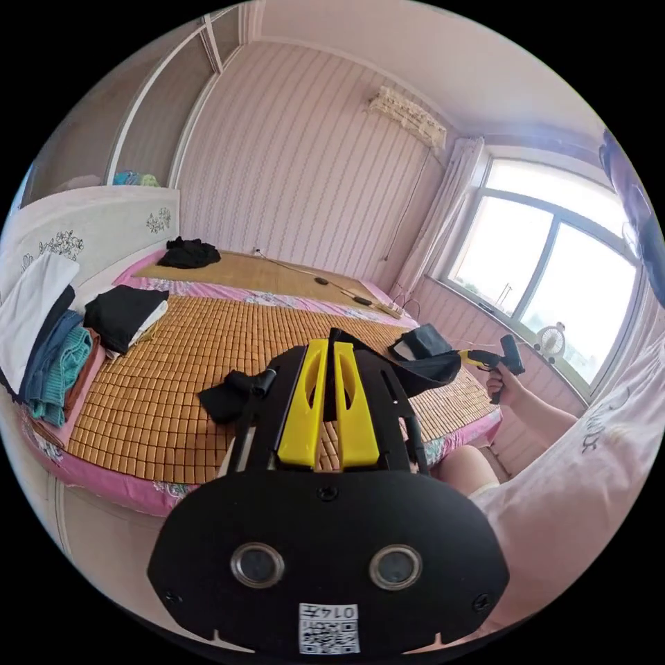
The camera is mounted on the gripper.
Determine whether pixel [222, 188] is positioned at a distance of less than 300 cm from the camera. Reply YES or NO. YES.
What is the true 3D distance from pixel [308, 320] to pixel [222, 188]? 1706 mm.
